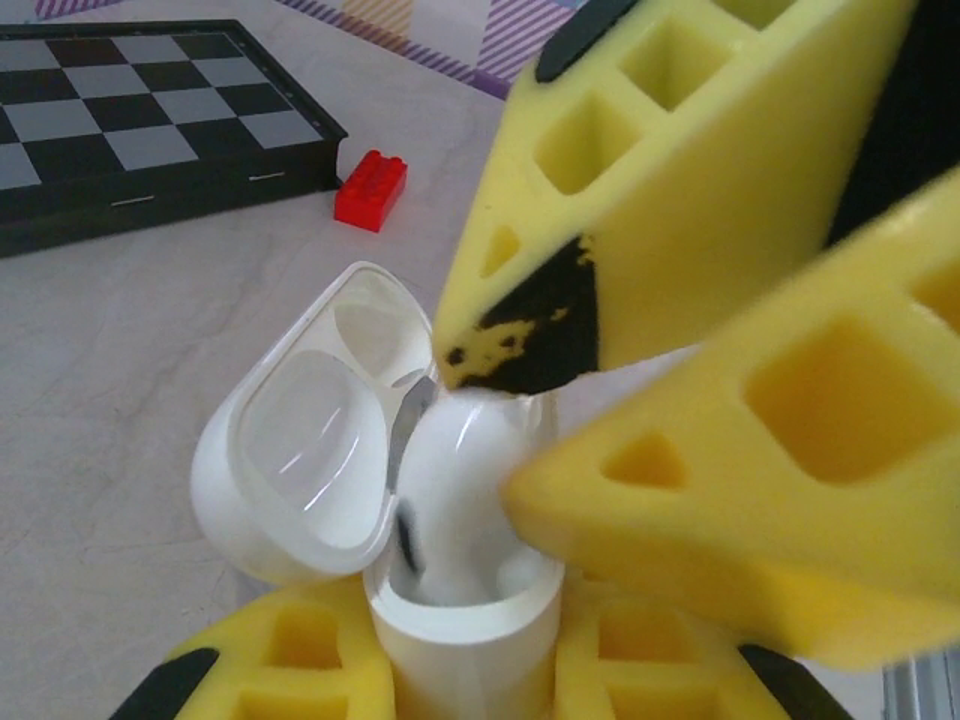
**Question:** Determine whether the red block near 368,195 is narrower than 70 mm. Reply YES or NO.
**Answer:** YES.

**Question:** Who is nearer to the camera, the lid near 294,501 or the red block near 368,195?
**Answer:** The lid.

